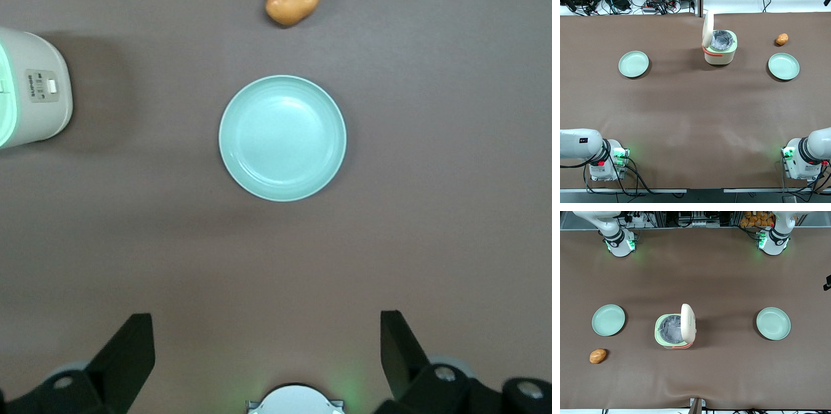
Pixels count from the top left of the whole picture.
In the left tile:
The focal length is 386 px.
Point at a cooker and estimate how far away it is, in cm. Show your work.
Pixel: (21, 84)
Opposite edges: (22, 32), (22, 144)
Apparent size = 144 - 32 = 112 px
Actual size ~ 15.0 cm
Distance = focal length * actual size / apparent size = 386 * 15.0 / 112 = 51.7 cm
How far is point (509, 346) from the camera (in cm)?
70.4
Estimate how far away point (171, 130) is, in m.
0.618
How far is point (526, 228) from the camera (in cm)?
65.5
